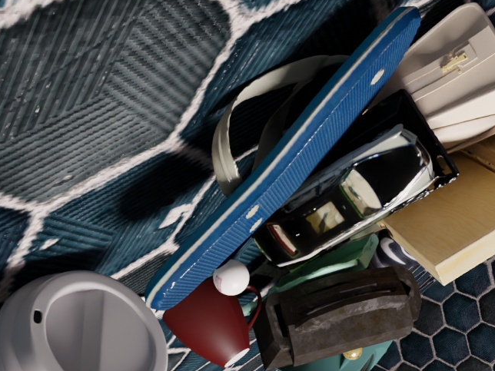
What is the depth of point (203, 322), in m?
0.786
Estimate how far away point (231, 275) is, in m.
0.768
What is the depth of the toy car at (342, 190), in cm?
60.3
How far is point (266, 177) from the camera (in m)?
0.503
